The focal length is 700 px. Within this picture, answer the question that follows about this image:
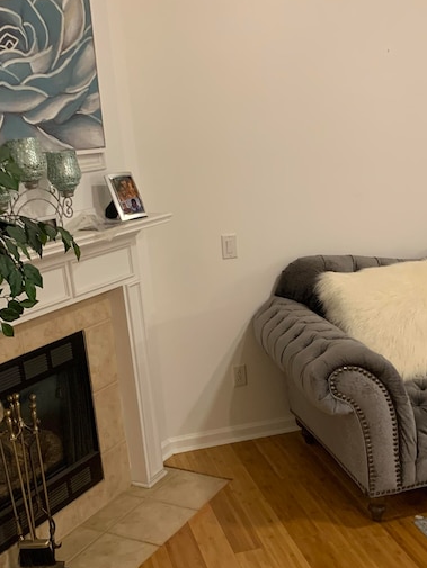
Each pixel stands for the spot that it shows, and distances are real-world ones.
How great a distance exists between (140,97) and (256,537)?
183 centimetres

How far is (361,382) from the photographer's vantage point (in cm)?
238

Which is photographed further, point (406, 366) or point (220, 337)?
point (220, 337)

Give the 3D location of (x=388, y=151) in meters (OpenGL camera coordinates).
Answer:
(0.81, 0.61, -3.28)

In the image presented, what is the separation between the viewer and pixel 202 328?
3234 mm

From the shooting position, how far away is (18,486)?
2536 millimetres

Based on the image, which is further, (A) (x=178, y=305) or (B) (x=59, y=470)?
(A) (x=178, y=305)

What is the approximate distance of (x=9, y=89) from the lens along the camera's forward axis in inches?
93.0

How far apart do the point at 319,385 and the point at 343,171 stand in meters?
1.24

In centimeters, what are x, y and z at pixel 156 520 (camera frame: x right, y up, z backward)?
(-23, -94, -273)

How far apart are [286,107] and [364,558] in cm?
190

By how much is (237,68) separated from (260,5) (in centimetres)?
27

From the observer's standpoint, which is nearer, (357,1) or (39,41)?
(39,41)

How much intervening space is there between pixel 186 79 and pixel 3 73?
90 centimetres

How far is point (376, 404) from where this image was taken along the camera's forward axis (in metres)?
2.39

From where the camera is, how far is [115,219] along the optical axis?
9.05 feet

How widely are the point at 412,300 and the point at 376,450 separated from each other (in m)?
0.71

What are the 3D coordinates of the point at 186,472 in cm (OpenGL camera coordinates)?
(-12, -85, -309)

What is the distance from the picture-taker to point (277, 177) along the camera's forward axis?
125 inches

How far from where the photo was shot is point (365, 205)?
130 inches

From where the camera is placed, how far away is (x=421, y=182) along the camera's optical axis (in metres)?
3.34
